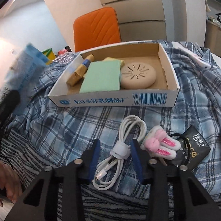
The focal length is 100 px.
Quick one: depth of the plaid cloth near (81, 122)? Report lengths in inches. Roughly 7.5 inches.
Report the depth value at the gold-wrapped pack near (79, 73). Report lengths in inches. Close to 8.5 inches.
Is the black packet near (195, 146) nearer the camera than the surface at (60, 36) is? Yes.
